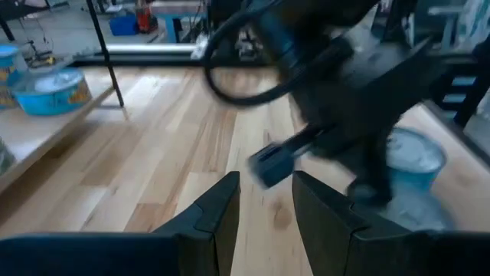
in-plane offset from the gripper axis to the blue albacore tuna tin at pixel 55,93: 10.1 inches to the left, then 0.2 inches up
remaining stroke from the gripper tips to the blue albacore tuna tin at pixel 55,93: 8.7 inches
